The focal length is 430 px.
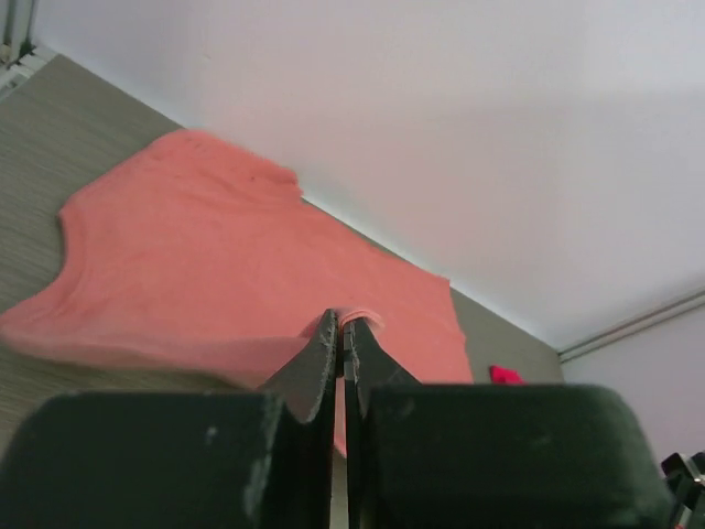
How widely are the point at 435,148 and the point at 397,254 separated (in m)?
0.231

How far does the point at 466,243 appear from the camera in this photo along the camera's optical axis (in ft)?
2.612

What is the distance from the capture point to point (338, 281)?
654 mm

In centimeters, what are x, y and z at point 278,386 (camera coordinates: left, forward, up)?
(1.4, 8.3, -2.3)

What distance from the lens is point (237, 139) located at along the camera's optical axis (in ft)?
2.144

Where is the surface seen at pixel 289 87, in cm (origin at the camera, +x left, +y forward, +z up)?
(8.8, 59.0, 24.6)

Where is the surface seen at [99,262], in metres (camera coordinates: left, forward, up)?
(0.261, 0.441, 0.004)

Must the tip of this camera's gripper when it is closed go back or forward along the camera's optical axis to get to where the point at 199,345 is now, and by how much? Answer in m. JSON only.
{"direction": "forward", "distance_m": 0.311}

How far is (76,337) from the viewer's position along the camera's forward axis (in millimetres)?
392

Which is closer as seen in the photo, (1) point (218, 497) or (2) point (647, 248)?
(1) point (218, 497)

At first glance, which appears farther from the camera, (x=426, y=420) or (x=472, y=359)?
(x=472, y=359)

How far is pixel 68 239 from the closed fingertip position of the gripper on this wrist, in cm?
40.3

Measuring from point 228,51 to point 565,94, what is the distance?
1.487 ft

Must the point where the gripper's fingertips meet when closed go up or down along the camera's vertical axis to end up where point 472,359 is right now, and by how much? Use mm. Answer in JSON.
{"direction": "down", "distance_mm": 149}

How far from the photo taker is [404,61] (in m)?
0.558

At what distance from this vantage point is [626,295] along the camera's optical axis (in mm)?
889

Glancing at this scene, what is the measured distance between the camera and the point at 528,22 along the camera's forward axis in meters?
0.518

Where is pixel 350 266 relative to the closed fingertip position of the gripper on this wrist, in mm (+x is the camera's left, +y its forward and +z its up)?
(1, 540, 19)

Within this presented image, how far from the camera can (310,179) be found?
70.4 centimetres

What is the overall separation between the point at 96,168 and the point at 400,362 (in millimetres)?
474

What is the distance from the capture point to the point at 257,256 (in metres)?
0.578

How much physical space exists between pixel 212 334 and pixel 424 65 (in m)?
0.428

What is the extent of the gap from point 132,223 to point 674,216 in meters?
0.835

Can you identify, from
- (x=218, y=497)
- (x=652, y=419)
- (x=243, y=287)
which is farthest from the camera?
(x=652, y=419)

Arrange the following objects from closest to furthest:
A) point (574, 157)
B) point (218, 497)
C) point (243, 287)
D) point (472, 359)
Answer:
point (218, 497)
point (243, 287)
point (574, 157)
point (472, 359)

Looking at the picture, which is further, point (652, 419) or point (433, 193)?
point (652, 419)

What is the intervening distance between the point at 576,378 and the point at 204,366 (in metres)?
0.891
